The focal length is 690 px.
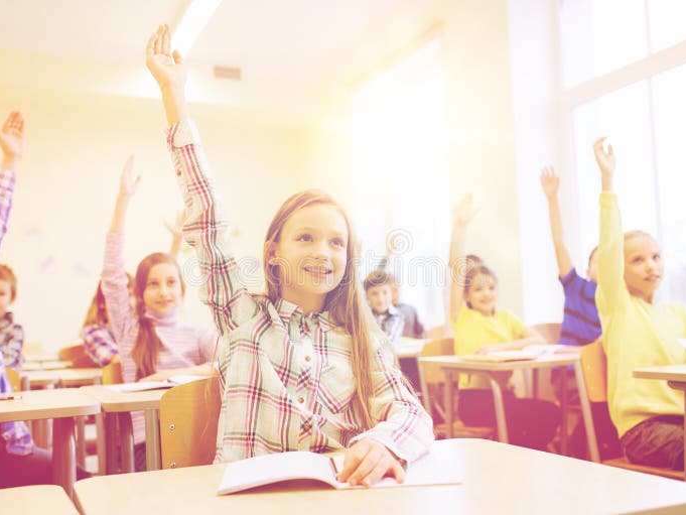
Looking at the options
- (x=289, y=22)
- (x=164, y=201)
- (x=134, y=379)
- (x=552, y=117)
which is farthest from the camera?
(x=164, y=201)

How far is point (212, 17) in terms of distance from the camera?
556cm

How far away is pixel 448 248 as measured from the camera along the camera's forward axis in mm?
5203

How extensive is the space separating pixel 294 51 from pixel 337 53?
1.33 ft

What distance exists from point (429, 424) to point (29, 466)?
1518 mm

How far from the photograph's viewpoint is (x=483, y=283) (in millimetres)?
3888

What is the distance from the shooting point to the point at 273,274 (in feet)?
4.54

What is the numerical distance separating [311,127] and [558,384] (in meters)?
4.55

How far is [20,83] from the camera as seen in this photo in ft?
19.4

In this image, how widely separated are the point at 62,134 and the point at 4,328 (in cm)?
328

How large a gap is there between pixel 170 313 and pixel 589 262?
216cm

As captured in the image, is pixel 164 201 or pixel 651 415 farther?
pixel 164 201

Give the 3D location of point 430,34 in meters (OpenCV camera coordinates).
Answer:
(0.67, -1.71, 5.32)

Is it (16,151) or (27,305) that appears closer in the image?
(16,151)

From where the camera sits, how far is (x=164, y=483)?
2.97 feet

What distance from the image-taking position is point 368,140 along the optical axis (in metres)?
6.56

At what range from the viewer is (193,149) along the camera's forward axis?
4.14ft

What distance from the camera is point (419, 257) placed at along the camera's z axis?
18.9ft

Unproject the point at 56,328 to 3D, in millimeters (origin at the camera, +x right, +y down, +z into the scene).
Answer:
(-2628, 648, 6343)

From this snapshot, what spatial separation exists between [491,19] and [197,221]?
3981mm

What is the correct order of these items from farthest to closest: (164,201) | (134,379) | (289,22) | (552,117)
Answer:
(164,201) > (289,22) > (552,117) > (134,379)

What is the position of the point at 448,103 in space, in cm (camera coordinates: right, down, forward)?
(79, -115, 517)

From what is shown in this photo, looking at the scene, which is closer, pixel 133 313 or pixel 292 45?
pixel 133 313
